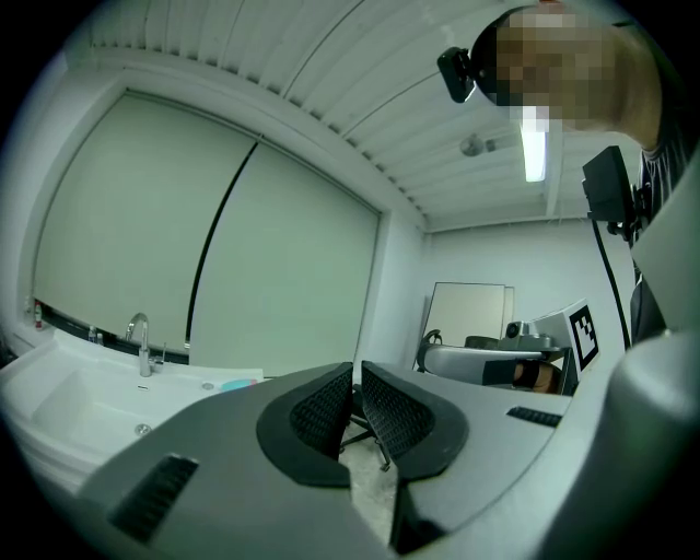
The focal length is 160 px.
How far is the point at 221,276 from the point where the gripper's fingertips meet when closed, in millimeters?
1523

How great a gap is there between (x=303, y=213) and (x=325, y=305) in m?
1.008

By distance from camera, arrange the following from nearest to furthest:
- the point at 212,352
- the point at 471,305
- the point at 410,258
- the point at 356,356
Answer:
the point at 212,352, the point at 471,305, the point at 356,356, the point at 410,258

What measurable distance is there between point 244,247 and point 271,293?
18.77 inches

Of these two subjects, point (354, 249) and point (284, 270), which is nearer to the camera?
point (284, 270)

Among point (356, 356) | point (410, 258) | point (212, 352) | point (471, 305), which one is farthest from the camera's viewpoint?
point (410, 258)

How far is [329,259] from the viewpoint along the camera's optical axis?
180.9 cm

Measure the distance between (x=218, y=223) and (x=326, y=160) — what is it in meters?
1.204

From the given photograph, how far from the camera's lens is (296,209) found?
1.537 m

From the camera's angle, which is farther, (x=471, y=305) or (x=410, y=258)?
(x=410, y=258)

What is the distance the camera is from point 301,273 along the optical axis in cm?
160.7

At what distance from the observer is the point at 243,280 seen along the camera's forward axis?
126.8 centimetres

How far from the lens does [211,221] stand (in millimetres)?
1064

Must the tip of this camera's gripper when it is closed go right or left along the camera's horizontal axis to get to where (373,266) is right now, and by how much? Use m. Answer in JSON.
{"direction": "right", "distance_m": 0.244}

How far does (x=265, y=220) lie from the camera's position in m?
1.353

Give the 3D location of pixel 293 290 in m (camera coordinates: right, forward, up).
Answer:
(-0.600, 1.563, -0.107)

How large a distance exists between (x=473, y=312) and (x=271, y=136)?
289.5 centimetres

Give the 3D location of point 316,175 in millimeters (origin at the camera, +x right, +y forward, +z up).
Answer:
(-425, 1639, 1159)

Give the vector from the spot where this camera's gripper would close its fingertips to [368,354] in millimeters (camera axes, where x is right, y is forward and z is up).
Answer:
(159, 1877, -906)

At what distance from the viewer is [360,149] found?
161.1 cm

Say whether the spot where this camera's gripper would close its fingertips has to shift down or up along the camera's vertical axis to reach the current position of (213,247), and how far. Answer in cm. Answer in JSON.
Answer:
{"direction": "up", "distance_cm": 31.3}

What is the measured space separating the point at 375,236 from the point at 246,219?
5.264 feet

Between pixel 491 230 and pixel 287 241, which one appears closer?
pixel 287 241

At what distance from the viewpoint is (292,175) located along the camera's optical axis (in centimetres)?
147.0

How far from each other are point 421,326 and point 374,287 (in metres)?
1.078

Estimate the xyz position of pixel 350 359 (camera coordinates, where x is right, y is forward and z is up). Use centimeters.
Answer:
(-5.7, 206.2, -105.9)

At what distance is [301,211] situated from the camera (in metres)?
1.567
